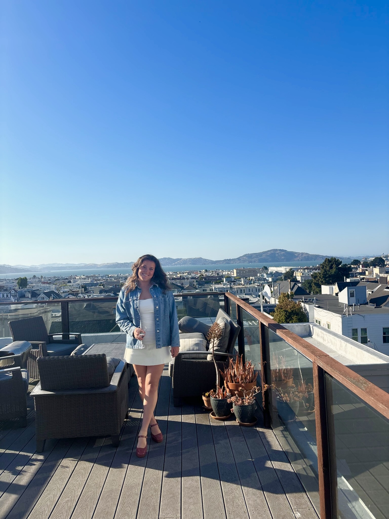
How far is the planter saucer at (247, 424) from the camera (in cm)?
267.8
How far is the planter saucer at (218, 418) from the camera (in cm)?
281.6
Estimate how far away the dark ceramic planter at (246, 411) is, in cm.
266.4
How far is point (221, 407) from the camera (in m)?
2.805
